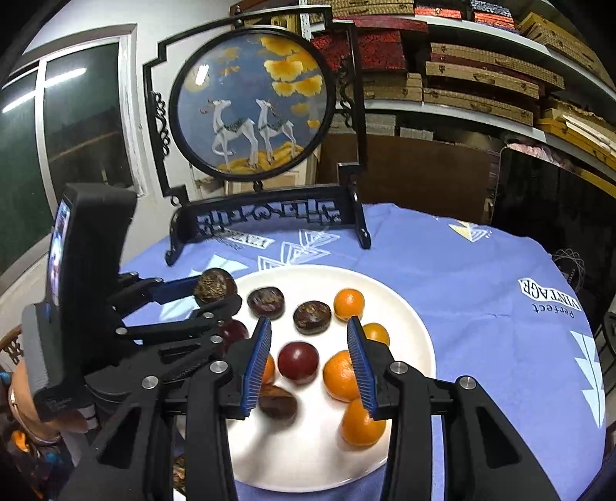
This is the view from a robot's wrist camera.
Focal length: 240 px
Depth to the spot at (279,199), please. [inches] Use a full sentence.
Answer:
The estimated depth of the spot at (279,199) from the camera is 17.0 in.
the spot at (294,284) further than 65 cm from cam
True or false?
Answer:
False.
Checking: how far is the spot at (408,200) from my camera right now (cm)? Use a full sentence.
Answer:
Seen from the camera, the spot at (408,200) lies at a depth of 101.2 cm.
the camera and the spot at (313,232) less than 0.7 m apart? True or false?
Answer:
True.
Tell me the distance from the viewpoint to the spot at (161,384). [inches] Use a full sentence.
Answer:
The camera is separated from the spot at (161,384) by 2.4 in.
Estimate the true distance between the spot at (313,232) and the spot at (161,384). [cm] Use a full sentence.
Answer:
The spot at (161,384) lies at a distance from the spot at (313,232) of about 42.3 cm.
